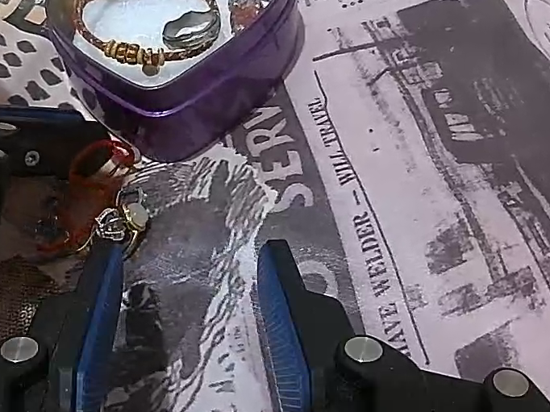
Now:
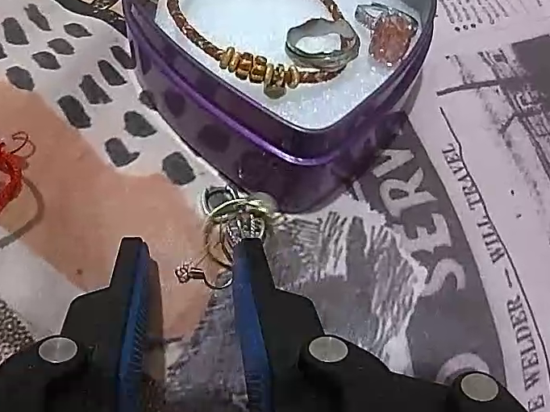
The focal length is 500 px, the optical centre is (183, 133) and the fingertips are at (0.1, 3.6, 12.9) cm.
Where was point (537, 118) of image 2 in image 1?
[412, 69]
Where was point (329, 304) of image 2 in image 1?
[193, 220]
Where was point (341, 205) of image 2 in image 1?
[213, 152]
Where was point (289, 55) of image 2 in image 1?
[163, 41]
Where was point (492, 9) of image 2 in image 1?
out of view
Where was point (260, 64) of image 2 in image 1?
[132, 49]
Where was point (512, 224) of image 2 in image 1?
[367, 156]
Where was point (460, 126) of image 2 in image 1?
[329, 84]
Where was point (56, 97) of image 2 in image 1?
[7, 96]
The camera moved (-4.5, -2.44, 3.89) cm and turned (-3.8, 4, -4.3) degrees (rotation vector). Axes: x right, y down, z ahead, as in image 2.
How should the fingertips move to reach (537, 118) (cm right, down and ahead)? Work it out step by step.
In image 1: (412, 69)
Lens distortion: too large to triangulate
Depth by eye ≈ 14.0 cm
Right of the camera ≈ 12.2 cm
Down from the camera ≈ -0.5 cm
From the fingertips = (right, down, depth) − fingertips = (12.2, -0.5, 14.0) − (0.1, 3.6, 12.9) = (12.1, -4.1, 1.1) cm
Would the fingertips close on that exact spot? no
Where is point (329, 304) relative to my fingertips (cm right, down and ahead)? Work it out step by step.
In image 1: (193, 220)
Lens distortion: large, but it mostly cancels out here
Corrected for the turn = (193, 220) rotated by (3.8, -4, 4.3) degrees = (153, 185)
Parallax in x = 153 − 329 = -176 px
Pixels from centre = 153 − 183 = -30 px
Depth = (focal length × move right − pixels from centre × move ahead) / parallax = (500 × (-4.5) − (-30) × 3.89) / (-176) = (-2250 − (-116.7)) / (-176) = -2133.3 / (-176) = 12.1 cm
Right of the camera ≈ 3.8 cm
Down from the camera ≈ 4.5 cm
From the fingertips = (right, down, depth) − fingertips = (3.8, 4.5, 12.1) − (0.1, 3.6, 12.9) = (3.7, 0.9, -0.8) cm
Would the fingertips close on that exact spot? maybe
